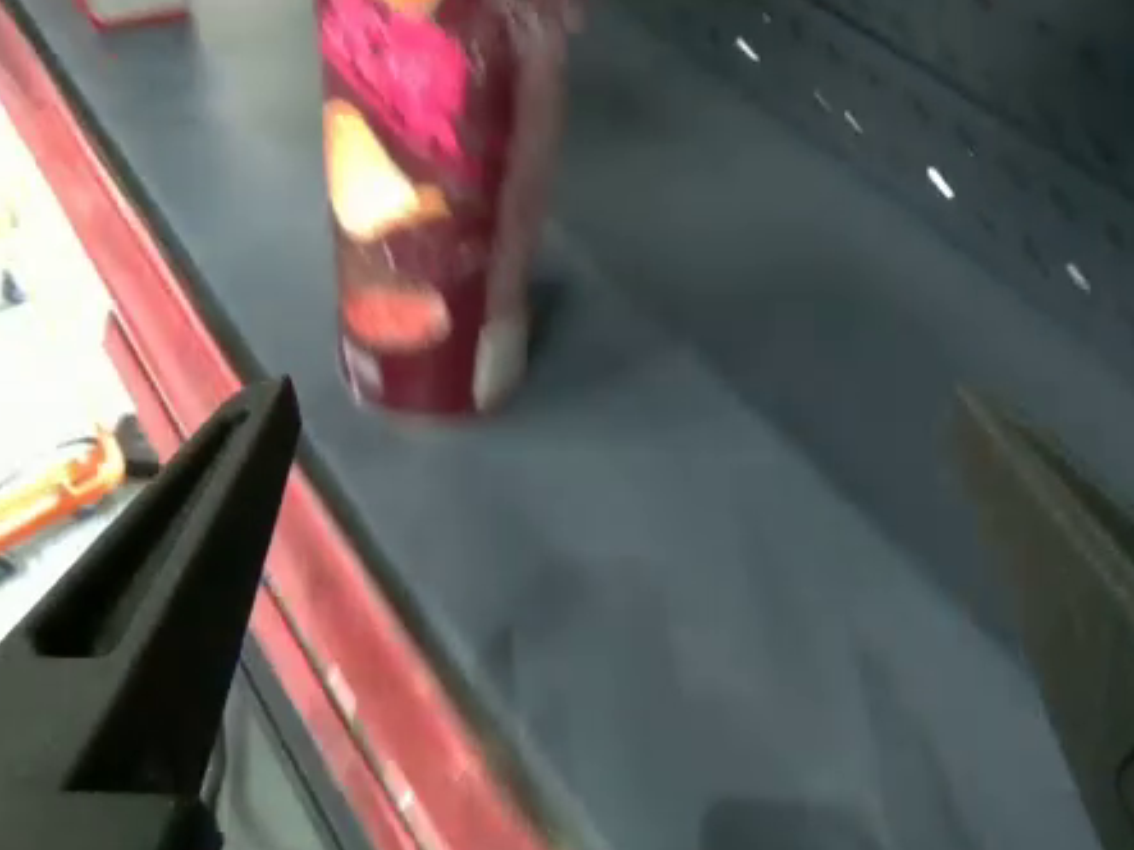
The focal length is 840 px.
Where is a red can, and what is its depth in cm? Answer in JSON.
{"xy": [441, 39], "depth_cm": 21.1}
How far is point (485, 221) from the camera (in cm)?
24.9
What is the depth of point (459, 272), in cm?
26.0
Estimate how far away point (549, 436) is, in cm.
30.2
